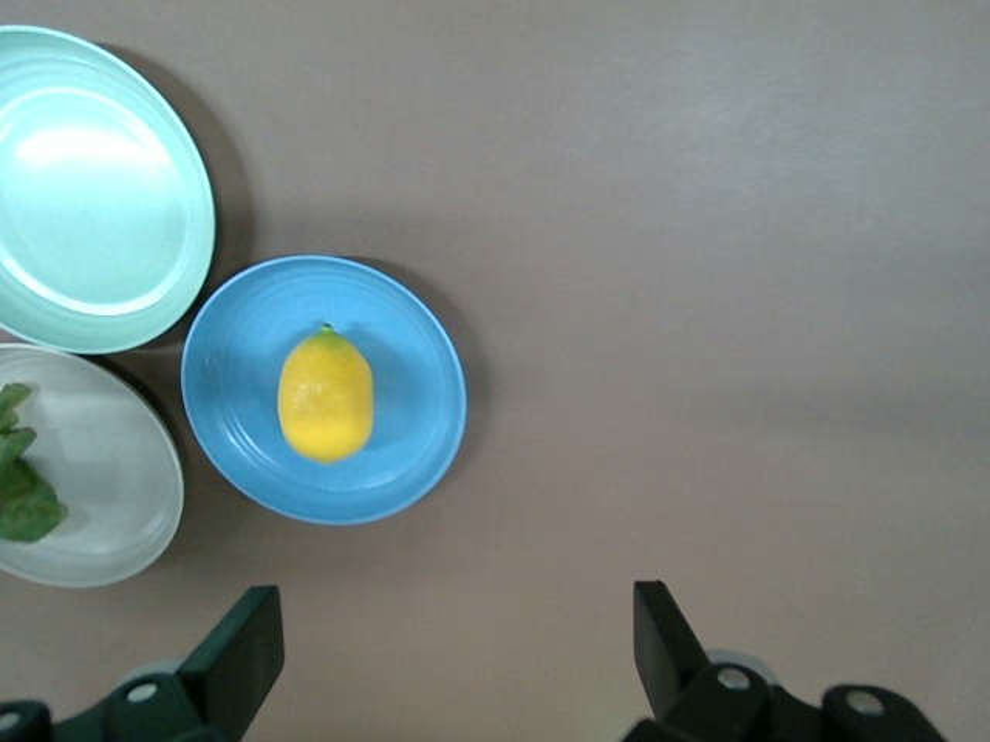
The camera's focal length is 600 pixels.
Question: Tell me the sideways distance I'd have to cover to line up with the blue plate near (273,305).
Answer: 14.0 centimetres left

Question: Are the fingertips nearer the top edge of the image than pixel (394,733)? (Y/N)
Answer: Y

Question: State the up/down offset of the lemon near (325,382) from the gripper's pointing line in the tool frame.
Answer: 3.0 centimetres up

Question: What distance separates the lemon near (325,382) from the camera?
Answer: 36.9 centimetres

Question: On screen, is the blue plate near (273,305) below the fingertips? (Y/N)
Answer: N

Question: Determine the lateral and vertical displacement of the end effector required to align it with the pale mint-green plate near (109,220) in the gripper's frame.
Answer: 24.6 centimetres left, 13.4 centimetres up

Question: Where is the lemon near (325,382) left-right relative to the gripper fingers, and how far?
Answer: 9.4 centimetres left

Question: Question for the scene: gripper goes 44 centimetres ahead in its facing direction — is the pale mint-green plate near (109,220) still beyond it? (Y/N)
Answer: N

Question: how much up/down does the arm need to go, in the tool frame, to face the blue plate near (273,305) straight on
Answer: 7.7 centimetres up

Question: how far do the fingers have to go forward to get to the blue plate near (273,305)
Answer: 25.4 centimetres

